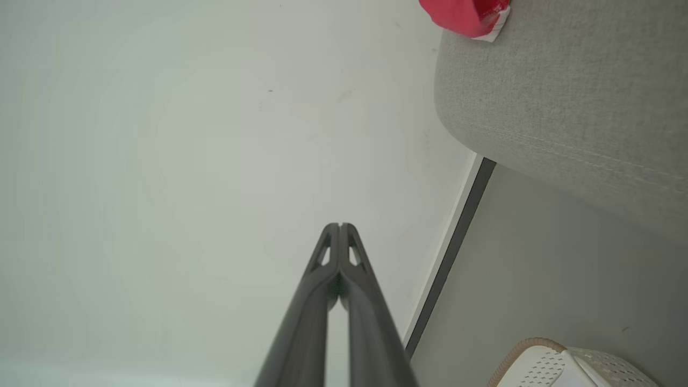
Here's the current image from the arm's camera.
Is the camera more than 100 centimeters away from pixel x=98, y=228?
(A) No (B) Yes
A
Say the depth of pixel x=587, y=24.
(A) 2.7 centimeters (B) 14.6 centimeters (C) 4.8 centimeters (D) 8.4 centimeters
B
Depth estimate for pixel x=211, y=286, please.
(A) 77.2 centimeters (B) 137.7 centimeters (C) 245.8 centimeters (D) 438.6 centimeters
A
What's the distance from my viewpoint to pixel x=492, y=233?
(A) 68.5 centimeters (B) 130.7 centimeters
A
